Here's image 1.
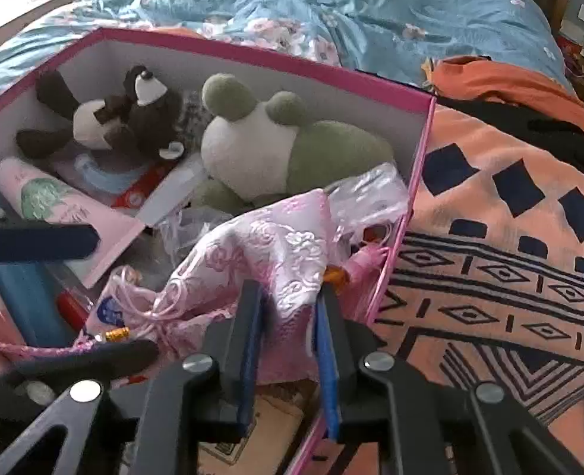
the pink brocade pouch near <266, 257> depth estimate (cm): 12.8
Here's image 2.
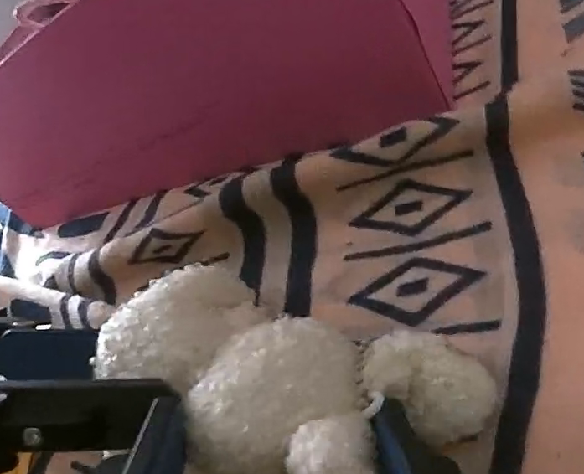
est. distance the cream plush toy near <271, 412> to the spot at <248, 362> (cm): 1.4
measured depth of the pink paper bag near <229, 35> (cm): 17.4
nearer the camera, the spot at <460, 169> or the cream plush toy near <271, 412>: cream plush toy near <271, 412>
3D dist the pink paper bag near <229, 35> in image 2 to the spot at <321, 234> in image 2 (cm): 7.9
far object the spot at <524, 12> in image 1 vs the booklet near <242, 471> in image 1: spot at <524, 12> in image 1
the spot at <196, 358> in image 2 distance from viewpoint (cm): 12.5
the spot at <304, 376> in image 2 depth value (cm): 11.0
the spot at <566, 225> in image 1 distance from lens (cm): 27.8
